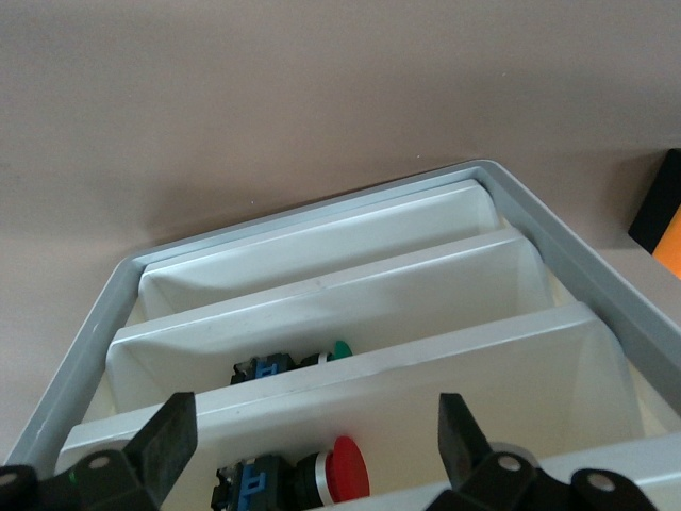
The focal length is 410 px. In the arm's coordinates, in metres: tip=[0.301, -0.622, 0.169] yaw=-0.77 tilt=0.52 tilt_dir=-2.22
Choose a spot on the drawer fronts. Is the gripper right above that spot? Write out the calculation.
Drawer fronts: pixel (351, 384)
Where the gripper would land: (314, 285)
Error right in the picture ≈ 0.015 m
Error up in the picture ≈ -0.007 m
Picture right, in the arm's axes = (cos(yaw), sin(yaw)) = (cos(-0.77), sin(-0.77)) = (0.718, -0.696)
Picture up, in the arm's axes = (-sin(yaw), cos(yaw)) = (0.696, 0.718)
Move = error right * picture right + error up * picture up = 0.015 * (0.718, -0.696) + (-0.007) * (0.696, 0.718) = (0.006, -0.015) m
New position = tip + move = (0.301, -0.622) + (0.006, -0.015) = (0.307, -0.637) m
Distance to move = sqrt(0.006^2 + (-0.015)^2) = 0.016 m
Lined up (within 0.02 m)? 0.016 < 0.02, so yes
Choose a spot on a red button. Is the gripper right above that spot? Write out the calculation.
Red button: pixel (341, 484)
Where the gripper would land: (314, 285)
Error right in the picture ≈ 0.008 m
Error up in the picture ≈ -0.057 m
Picture right, in the arm's axes = (cos(yaw), sin(yaw)) = (cos(-0.77), sin(-0.77)) = (0.718, -0.696)
Picture up, in the arm's axes = (-sin(yaw), cos(yaw)) = (0.696, 0.718)
Move = error right * picture right + error up * picture up = 0.008 * (0.718, -0.696) + (-0.057) * (0.696, 0.718) = (-0.034, -0.046) m
New position = tip + move = (0.301, -0.622) + (-0.034, -0.046) = (0.267, -0.668) m
Distance to move = sqrt((-0.034)^2 + (-0.046)^2) = 0.057 m
Lined up (within 0.02 m)? 0.057 >= 0.02, so no
